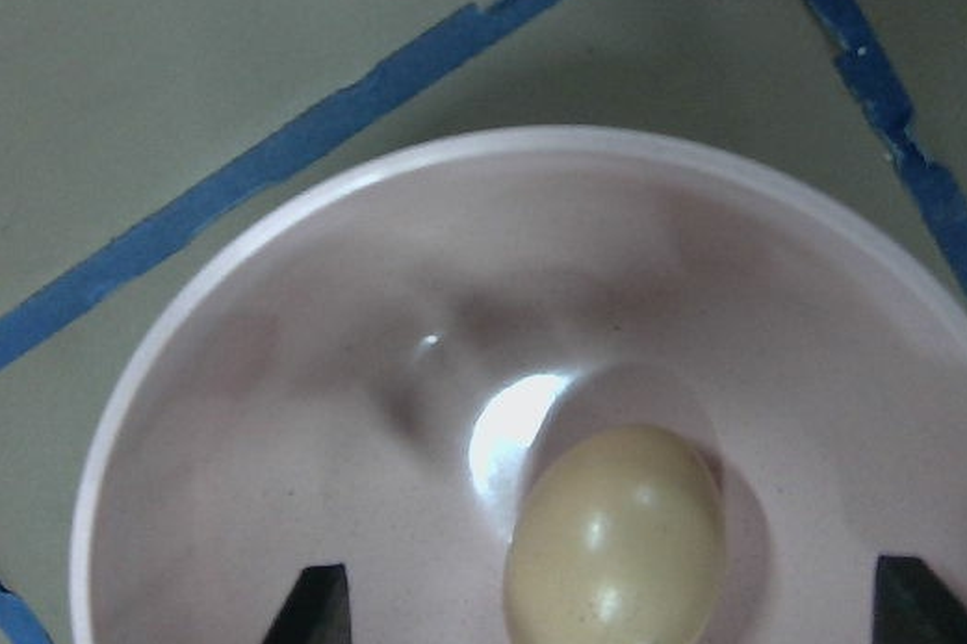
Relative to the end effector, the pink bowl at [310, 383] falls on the left.
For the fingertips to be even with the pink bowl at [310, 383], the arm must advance 1.5 centimetres.
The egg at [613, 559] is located 0.6 centimetres from the end effector's fingertips.
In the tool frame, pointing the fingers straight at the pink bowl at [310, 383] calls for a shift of 5.8 centimetres left and 3.5 centimetres up.
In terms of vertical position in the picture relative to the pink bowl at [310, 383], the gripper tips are further down.
